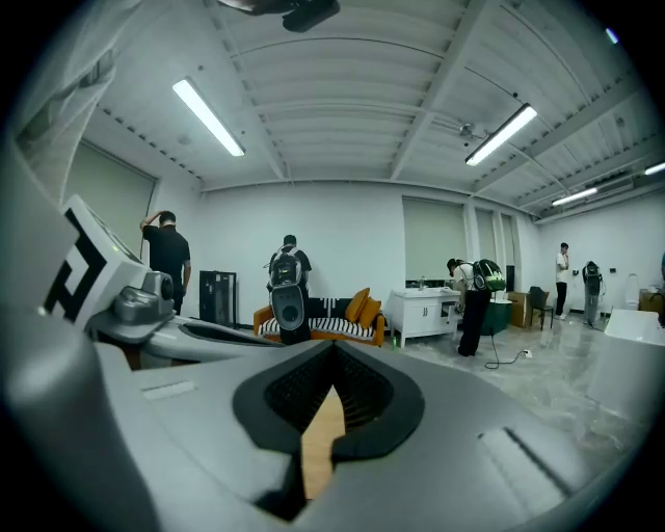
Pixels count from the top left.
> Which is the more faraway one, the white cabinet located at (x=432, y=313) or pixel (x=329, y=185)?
pixel (x=329, y=185)
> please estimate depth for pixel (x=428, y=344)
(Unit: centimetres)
about 196.0 centimetres
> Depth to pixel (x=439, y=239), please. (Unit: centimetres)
about 264.2 centimetres
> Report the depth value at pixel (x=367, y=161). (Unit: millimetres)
about 2245 millimetres
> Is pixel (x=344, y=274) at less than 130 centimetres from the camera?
no
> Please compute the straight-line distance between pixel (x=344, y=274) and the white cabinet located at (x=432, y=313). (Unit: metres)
about 1.455 metres
